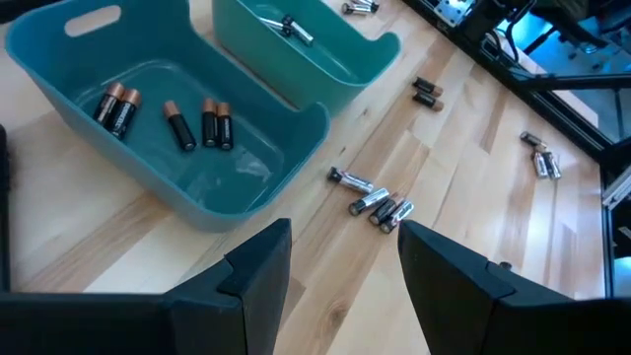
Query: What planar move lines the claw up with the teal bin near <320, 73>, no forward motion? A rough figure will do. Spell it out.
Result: Left: one centimetre, up: five centimetres
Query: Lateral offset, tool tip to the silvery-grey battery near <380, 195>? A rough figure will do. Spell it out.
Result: Right: six centimetres
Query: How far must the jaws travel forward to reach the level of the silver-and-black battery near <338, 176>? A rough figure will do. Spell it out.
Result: Twenty-two centimetres
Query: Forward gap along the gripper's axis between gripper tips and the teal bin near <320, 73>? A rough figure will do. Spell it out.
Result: Twenty-two centimetres
